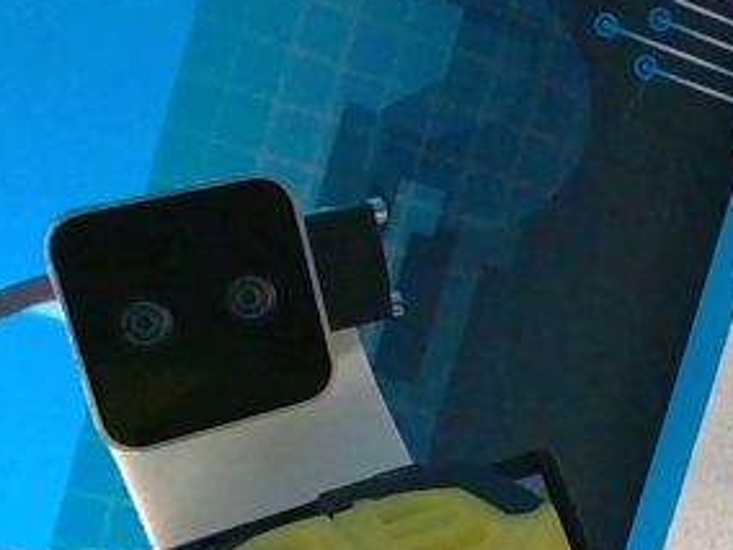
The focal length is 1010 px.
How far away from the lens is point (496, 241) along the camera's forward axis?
0.757 metres

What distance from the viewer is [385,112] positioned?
2.437 ft

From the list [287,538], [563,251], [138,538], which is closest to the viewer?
[287,538]

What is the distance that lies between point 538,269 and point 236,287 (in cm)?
60.0

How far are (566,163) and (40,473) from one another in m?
0.431

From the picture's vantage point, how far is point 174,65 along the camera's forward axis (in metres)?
0.725

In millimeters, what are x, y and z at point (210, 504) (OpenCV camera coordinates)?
(-27, 41, 181)

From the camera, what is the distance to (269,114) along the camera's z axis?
28.87 inches

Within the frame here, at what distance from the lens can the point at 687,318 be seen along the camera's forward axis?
0.779 meters

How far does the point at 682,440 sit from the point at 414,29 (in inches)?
14.22

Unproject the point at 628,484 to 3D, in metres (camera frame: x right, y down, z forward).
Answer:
(0.208, 0.166, 0.776)

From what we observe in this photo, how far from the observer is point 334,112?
739mm

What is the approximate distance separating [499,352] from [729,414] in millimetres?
183

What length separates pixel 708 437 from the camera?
67.1 centimetres

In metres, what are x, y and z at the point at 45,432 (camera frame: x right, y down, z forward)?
(-0.212, 0.107, 0.708)

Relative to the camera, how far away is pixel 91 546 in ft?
2.339

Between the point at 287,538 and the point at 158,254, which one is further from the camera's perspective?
the point at 158,254

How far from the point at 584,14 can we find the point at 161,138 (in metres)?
0.319

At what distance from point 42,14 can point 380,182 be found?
0.800 feet

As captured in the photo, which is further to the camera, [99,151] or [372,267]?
[99,151]

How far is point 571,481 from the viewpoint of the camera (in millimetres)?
771

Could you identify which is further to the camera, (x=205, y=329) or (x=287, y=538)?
(x=205, y=329)

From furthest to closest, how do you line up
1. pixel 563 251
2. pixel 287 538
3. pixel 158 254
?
1. pixel 563 251
2. pixel 158 254
3. pixel 287 538
